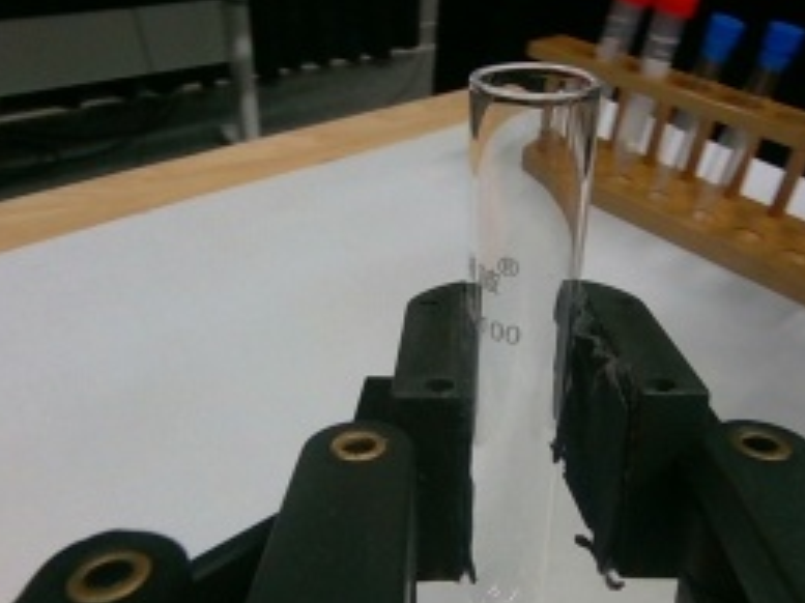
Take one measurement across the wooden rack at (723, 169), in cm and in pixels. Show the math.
Real size ≈ 8.9 cm
Opposite edges: (696, 251), (748, 95)
Apparent size = sqrt((748 - 696)^2 + (251 - 95)^2) = 164 px
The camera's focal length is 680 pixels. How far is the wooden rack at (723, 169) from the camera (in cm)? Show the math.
Depth = focal length * real size / apparent size = 680 * 8.9 / 164 = 36.9 cm
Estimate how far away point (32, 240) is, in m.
0.389
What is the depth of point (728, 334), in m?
0.339
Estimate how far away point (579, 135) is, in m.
0.068
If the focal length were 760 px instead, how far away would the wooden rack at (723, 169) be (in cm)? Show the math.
Depth = focal length * real size / apparent size = 760 * 8.9 / 164 = 41.2 cm
